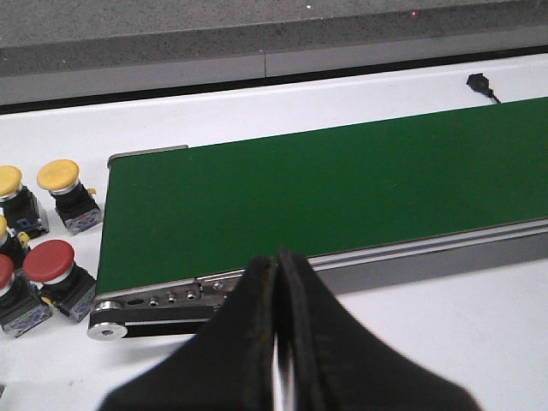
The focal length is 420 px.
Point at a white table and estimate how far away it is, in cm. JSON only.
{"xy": [444, 342], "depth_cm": 36.5}
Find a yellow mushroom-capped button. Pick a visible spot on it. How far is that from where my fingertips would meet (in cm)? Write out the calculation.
Where the fingertips would meet: at (273, 308), depth ≈ 11.6 cm
Yellow mushroom-capped button: at (59, 175), depth ≈ 40.0 cm
Ahead = object depth − fingertip depth = 40.0 − 11.6 = 28.4 cm
Right of the fingertips ≈ -20.2 cm
Down from the fingertips ≈ -4.5 cm
Distance = √(ahead² + right² + down²) = √(28.4² + (-20.2)² + (-4.5)²) = 35.1 cm
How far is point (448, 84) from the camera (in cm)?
60.7
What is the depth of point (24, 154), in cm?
52.5
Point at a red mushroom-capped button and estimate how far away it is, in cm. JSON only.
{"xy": [49, 261], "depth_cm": 33.6}
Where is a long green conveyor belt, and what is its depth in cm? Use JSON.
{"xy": [342, 188], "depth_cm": 38.9}
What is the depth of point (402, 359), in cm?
6.5
